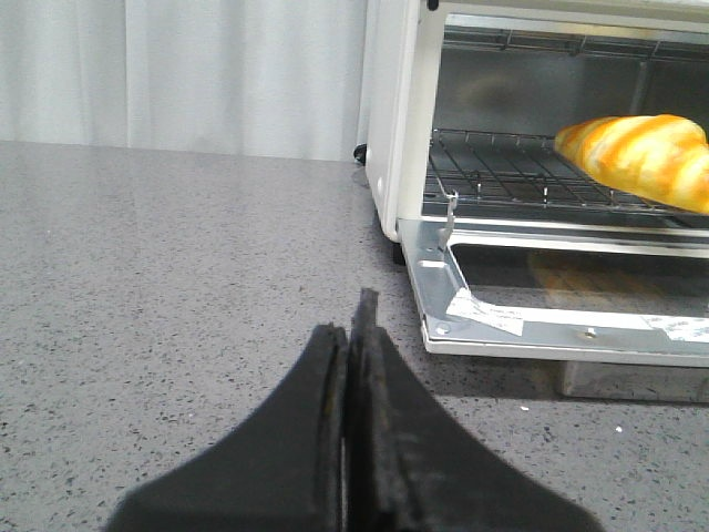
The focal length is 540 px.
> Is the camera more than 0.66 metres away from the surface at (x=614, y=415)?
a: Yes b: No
b: No
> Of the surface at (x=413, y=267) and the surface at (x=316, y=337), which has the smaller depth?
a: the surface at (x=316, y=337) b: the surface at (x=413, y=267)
a: the surface at (x=316, y=337)
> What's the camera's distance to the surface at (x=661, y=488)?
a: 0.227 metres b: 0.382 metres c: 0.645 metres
a: 0.227 metres
